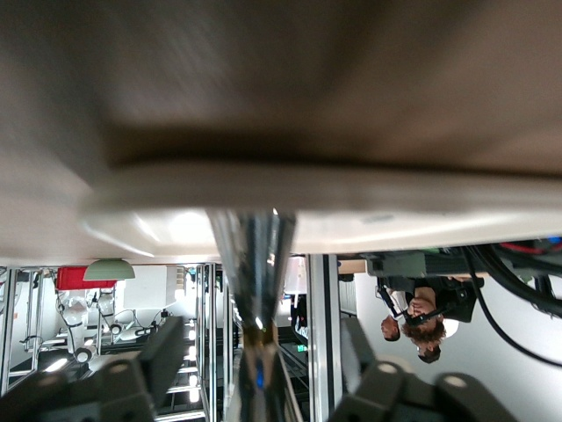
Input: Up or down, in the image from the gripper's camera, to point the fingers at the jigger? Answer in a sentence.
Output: I'd say up.
